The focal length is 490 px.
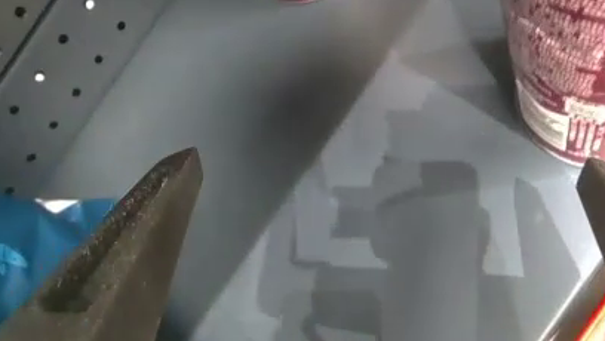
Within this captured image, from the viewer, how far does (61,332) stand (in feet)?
0.24

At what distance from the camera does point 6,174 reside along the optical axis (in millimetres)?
309

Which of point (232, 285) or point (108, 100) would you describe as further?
point (108, 100)

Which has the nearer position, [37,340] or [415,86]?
[37,340]

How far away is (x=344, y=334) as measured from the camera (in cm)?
21.1

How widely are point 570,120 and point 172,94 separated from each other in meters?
0.22

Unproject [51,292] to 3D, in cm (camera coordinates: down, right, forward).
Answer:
(2.0, -4.0, 8.1)

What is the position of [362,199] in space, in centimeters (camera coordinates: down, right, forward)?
(1.3, 2.9, 22.4)

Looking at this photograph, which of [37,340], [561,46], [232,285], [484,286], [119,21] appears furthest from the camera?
[119,21]

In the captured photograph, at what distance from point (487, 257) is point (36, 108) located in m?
0.27

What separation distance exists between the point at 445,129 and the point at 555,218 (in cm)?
6.1

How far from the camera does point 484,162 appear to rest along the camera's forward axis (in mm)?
204

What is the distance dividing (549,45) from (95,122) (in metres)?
0.28

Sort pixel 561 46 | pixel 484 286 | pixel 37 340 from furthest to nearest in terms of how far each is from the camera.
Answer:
pixel 484 286 → pixel 561 46 → pixel 37 340

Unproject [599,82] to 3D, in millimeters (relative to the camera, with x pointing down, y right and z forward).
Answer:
(-23, 79, 122)

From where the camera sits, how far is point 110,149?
0.31 metres

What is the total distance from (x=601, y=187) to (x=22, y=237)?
24.5 centimetres

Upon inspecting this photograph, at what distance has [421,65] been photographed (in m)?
0.23

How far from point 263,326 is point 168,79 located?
161mm

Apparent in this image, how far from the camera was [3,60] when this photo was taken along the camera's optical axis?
28.0 cm

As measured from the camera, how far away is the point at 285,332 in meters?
0.22

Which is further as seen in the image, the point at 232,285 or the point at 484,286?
the point at 232,285

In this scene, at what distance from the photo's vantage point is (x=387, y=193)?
0.721 ft
